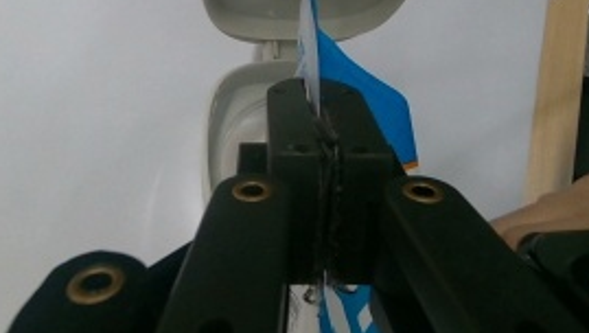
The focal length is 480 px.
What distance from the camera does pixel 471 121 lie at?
0.32 metres

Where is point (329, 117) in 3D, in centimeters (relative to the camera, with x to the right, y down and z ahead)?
(0.7, -1.1, 10.2)

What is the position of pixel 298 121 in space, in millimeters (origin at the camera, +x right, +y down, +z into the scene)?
(1, -10, 100)

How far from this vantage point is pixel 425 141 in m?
0.31

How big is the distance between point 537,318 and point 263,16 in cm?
14.9

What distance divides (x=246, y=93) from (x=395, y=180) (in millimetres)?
120

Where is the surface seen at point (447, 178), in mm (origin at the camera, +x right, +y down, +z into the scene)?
(95, 7, 300)

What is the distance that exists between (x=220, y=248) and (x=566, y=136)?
0.34 metres

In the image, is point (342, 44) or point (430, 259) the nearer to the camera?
point (430, 259)

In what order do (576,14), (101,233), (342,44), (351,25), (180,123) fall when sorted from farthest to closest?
(576,14)
(342,44)
(180,123)
(101,233)
(351,25)

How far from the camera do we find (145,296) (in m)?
0.06

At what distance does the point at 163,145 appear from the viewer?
27.8cm

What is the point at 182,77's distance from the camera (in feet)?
0.96

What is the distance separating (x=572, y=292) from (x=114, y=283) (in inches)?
2.34

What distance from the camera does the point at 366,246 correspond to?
0.09 meters

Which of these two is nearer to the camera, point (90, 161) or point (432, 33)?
point (90, 161)

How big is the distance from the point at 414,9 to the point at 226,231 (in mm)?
307

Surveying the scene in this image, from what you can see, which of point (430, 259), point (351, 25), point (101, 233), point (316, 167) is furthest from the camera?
point (101, 233)

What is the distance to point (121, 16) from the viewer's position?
0.30m

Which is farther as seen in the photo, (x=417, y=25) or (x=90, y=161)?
(x=417, y=25)

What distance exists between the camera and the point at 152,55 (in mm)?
293

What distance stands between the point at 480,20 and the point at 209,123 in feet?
0.81

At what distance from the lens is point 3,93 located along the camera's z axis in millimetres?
271
